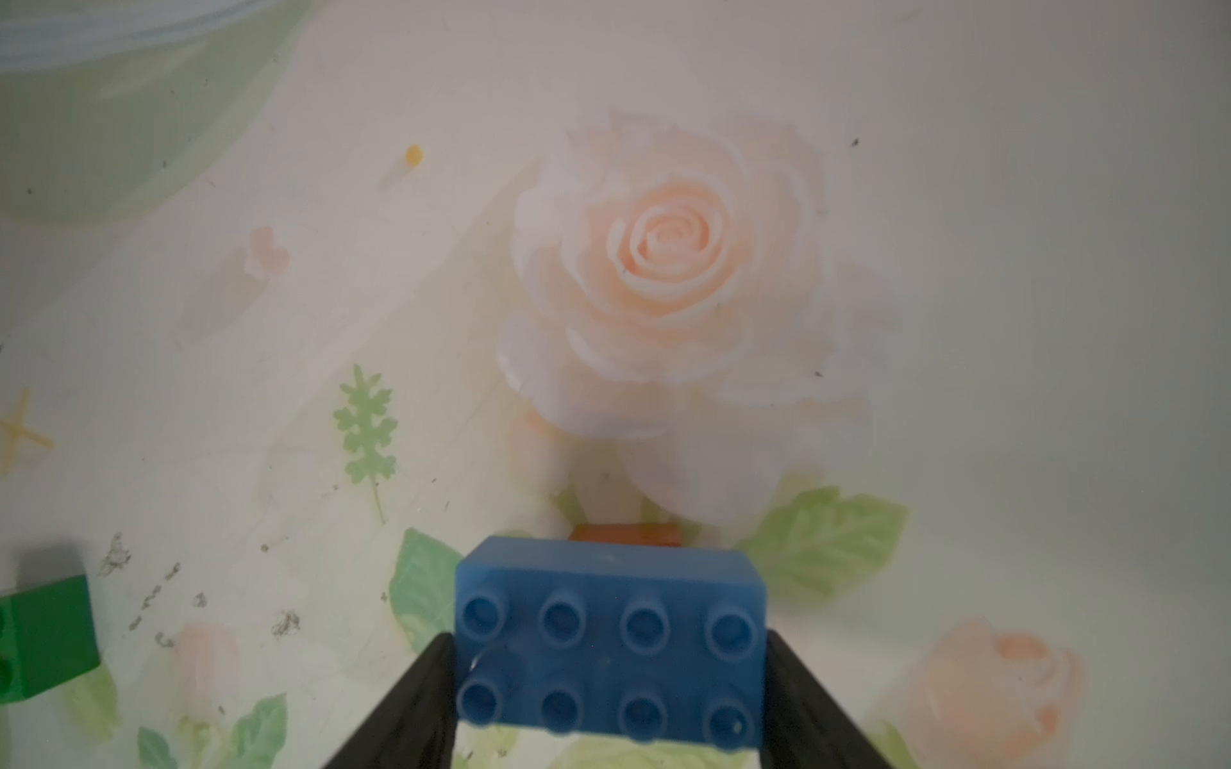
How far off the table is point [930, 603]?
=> 0.000 m.
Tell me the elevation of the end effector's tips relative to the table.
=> 0.038 m.
